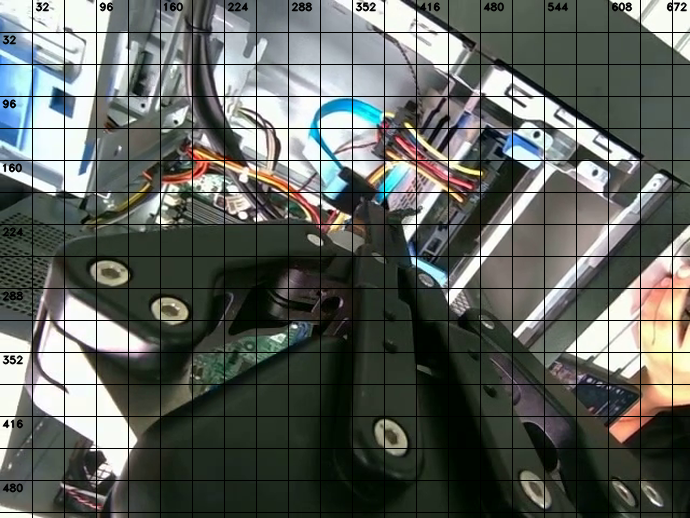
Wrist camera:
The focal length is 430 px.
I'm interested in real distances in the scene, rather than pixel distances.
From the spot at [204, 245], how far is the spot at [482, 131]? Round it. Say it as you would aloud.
seventeen centimetres
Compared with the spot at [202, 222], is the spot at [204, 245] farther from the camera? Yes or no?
no
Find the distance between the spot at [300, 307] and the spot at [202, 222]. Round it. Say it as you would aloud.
twenty-seven centimetres
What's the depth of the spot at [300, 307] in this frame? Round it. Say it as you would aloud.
eleven centimetres
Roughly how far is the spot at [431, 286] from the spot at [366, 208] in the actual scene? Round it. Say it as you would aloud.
four centimetres
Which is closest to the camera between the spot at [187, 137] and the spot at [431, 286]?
the spot at [431, 286]
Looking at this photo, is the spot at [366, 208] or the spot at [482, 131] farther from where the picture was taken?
the spot at [482, 131]
